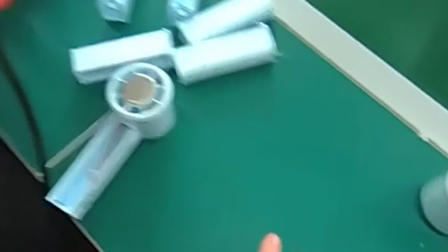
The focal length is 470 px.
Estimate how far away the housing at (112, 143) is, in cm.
44.2
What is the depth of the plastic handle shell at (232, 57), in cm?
48.8
